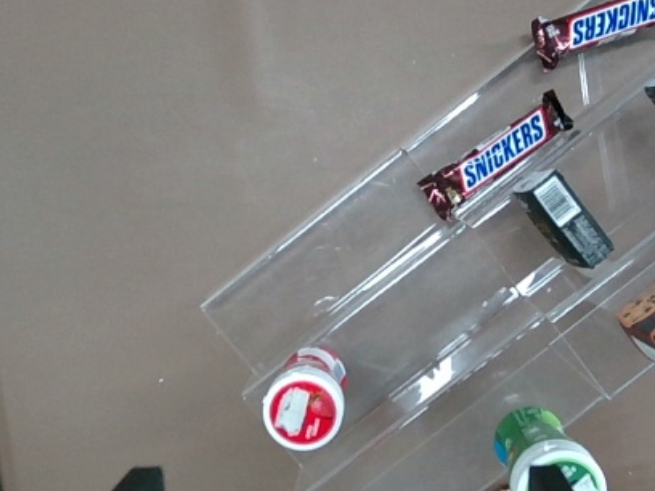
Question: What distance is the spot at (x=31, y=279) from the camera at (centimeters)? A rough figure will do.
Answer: Roughly 61 cm.

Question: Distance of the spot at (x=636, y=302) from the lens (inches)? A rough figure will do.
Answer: Roughly 17 in.

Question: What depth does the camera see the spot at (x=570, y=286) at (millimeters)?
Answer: Roughly 490 mm.

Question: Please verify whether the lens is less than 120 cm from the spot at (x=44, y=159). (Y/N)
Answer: Y.

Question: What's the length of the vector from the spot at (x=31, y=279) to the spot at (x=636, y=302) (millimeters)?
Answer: Roughly 514 mm.

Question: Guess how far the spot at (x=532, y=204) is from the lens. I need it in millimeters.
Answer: Roughly 431 mm.

